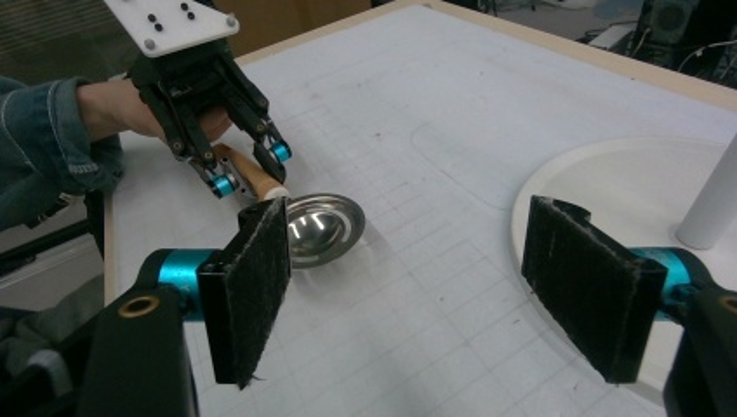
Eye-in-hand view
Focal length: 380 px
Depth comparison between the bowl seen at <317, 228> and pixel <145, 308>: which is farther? The bowl seen at <317, 228> is further.
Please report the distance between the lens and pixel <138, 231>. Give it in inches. 13.1 inches.
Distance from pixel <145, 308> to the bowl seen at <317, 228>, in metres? Roughly 0.198 metres.
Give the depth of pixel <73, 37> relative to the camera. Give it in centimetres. 220.0 centimetres from the camera.
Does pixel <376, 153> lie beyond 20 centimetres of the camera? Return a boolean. True
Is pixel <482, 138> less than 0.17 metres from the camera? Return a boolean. False
